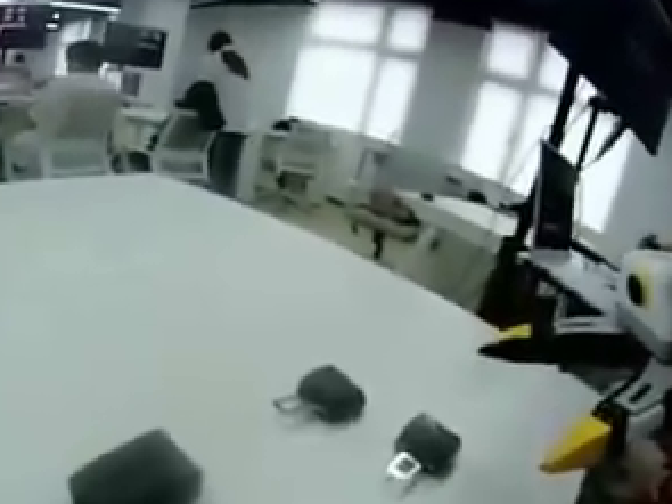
What's the z-distance of the surface at (x=351, y=436) from the camera?
=> 389mm
Check: the surface at (x=121, y=33) nearer than 3000mm to camera? (Y/N)
=> N
I need the actual distance from the surface at (x=121, y=33) to the surface at (x=525, y=110), not the on-screen one.
=> 4256mm
how far away is the surface at (x=99, y=359) from the camera in this shot
=> 381mm
